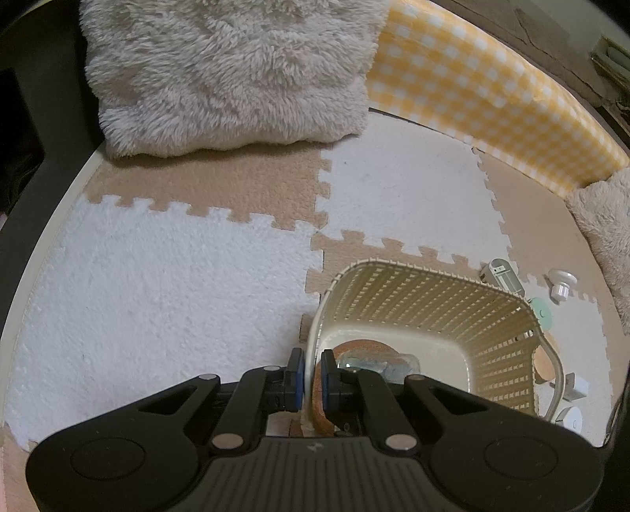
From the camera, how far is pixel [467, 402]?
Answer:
Depth: 2.9 inches.
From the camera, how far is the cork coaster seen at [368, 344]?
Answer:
Depth: 9.9 inches.
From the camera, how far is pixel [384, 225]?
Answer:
Depth: 12.9 inches.
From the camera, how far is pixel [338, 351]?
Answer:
Depth: 9.4 inches.
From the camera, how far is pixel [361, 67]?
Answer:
Depth: 11.3 inches.
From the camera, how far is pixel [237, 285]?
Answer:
Depth: 10.3 inches.
